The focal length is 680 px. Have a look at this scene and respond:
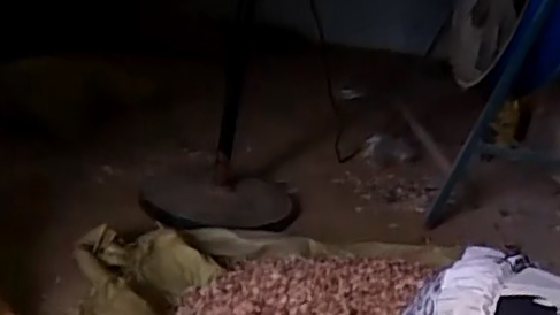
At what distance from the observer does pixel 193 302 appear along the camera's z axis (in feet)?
3.739

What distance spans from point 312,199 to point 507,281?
1061 millimetres

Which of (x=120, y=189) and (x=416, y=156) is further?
(x=416, y=156)

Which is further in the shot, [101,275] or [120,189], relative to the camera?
[120,189]

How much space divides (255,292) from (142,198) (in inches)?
17.49

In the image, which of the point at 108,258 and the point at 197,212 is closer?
the point at 108,258

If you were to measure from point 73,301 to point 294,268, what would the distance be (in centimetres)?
38.5

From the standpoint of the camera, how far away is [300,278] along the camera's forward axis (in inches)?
45.33

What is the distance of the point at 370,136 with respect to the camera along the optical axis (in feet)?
5.865

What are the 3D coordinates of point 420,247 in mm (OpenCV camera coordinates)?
(284, 183, 1376)

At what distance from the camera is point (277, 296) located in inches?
44.61

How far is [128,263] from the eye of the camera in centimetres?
121.9

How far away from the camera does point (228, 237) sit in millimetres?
1309

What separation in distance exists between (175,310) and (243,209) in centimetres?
31.2

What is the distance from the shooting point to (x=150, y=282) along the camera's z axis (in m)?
1.200

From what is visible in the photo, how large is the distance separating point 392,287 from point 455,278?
0.693m

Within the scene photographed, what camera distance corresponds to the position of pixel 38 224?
1.422 m

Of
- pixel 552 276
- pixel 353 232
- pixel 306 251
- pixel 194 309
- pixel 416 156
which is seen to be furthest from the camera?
pixel 416 156

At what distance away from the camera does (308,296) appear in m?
1.129

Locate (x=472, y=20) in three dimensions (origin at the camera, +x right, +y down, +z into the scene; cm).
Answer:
(43.6, -31.2, 154.3)

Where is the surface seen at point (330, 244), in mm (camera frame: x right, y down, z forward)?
(104, 178, 1391)

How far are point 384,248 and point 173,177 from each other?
52.0cm

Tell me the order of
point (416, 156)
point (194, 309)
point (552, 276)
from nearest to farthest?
point (552, 276)
point (194, 309)
point (416, 156)
